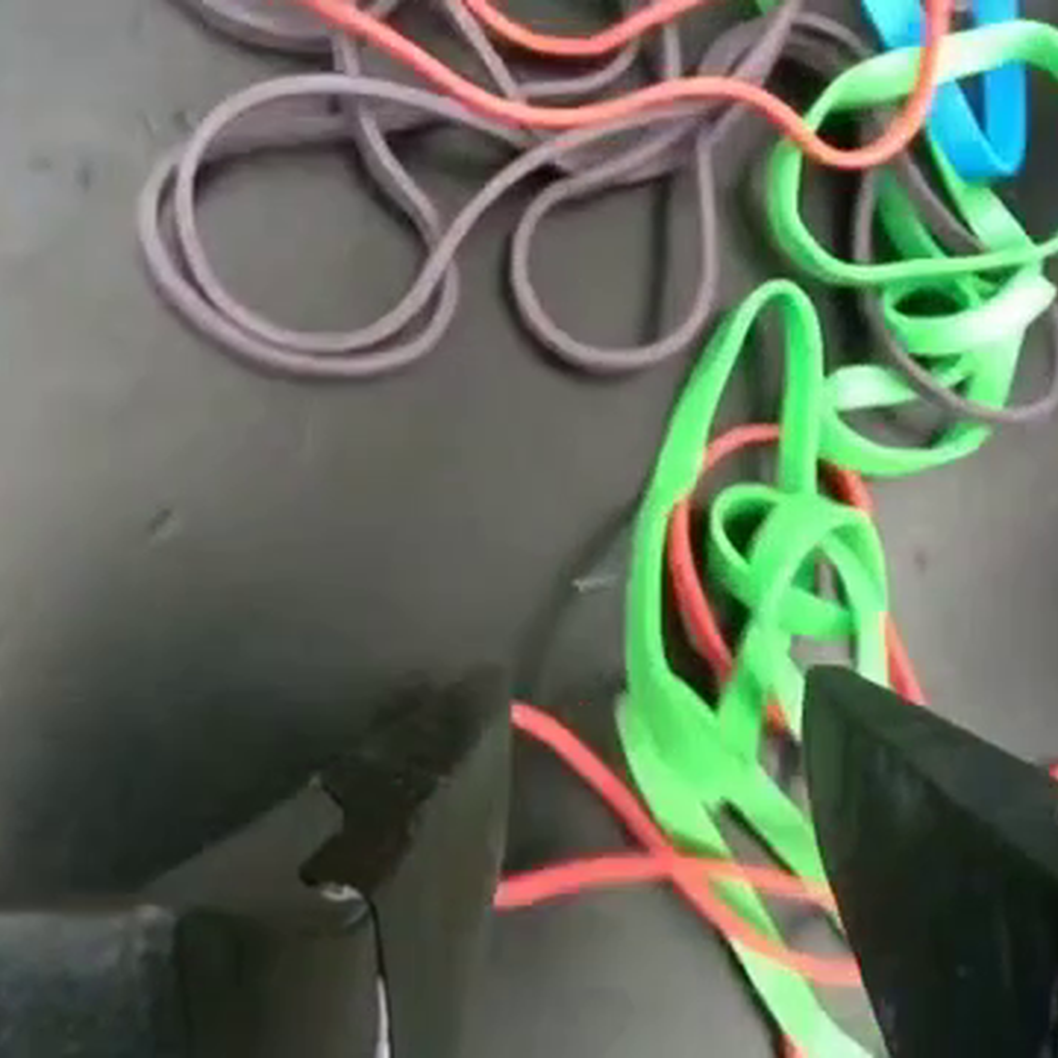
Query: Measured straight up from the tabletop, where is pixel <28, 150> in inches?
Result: 0.0 inches
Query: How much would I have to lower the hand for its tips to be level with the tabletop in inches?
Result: 0.7 inches
